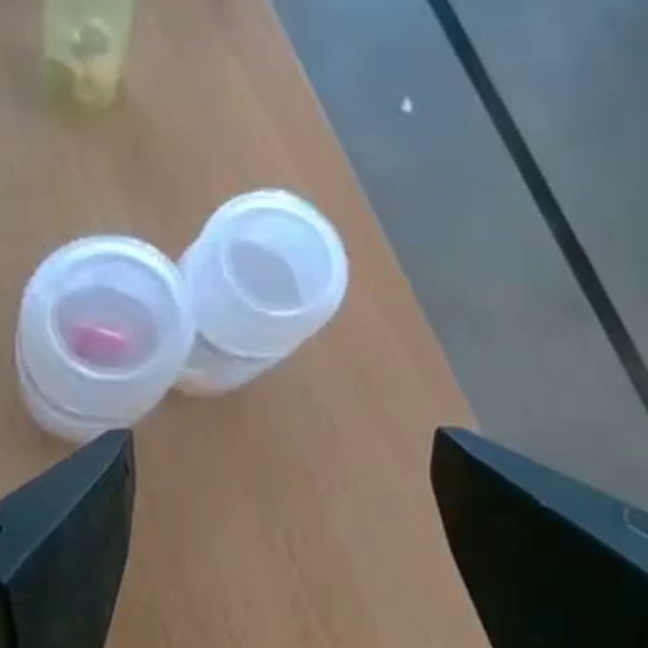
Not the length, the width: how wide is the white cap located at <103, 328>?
~1.2 inches

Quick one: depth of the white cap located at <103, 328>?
~4.5 inches

